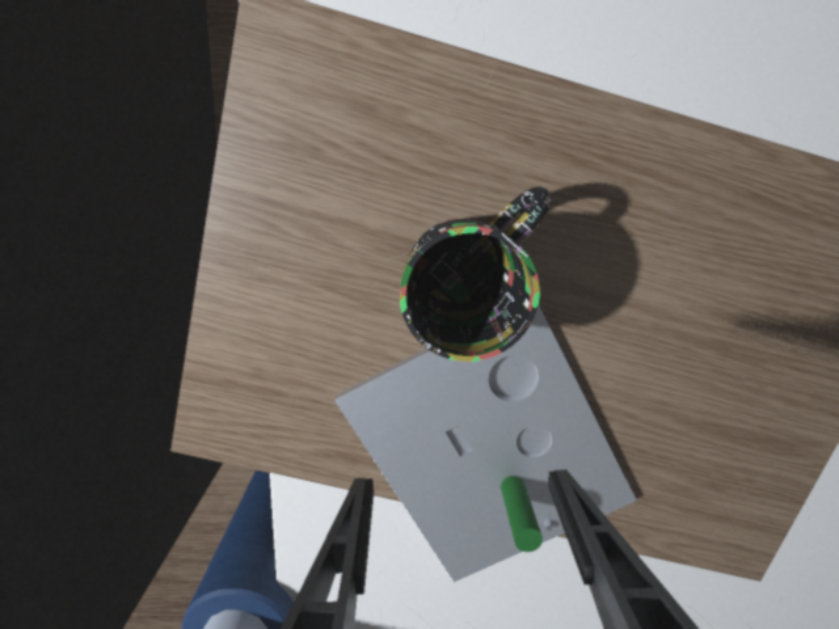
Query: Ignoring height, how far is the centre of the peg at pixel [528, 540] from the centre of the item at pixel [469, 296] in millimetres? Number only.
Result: 177
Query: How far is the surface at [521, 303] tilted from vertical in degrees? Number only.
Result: 2
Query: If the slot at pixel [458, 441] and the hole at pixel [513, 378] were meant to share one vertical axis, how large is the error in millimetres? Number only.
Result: 63
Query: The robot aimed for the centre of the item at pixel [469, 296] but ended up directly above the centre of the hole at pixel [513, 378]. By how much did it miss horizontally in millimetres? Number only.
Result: 92
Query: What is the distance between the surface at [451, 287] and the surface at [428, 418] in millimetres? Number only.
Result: 98
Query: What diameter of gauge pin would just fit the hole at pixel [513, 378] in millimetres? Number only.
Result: 36
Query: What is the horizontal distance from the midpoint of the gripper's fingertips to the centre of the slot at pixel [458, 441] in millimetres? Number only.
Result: 115
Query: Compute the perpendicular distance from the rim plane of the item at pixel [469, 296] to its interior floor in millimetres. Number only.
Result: 84
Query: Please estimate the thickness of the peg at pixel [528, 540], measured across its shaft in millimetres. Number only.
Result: 19
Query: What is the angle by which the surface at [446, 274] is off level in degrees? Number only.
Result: 0
